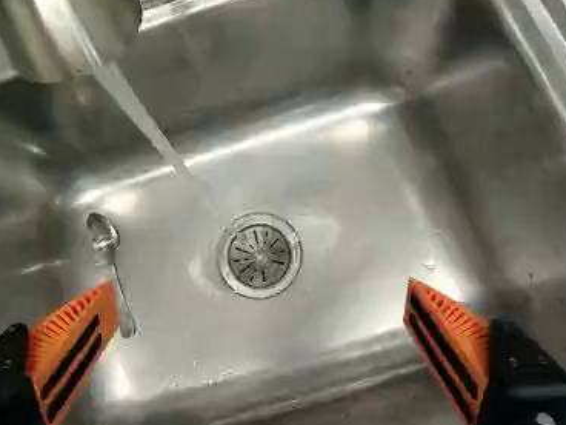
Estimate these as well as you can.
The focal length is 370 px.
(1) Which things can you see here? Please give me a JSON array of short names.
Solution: ["sink", "drain", "spoon", "stream of water", "shiny metal object", "orange gripper fingers"]
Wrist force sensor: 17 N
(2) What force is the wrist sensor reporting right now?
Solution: The wrist force sensor reads 17 N.
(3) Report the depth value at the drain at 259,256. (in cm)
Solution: Around 50.0 centimetres
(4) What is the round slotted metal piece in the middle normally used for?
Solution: Letting water out and catching scraps
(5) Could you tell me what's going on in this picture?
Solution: A robot's gripper with two orange fingers is held over a stainless steel sink. A stream of water is running down from a shiny metal object at the top left, and a silver spoon lies on the left side of the basin near the drain.
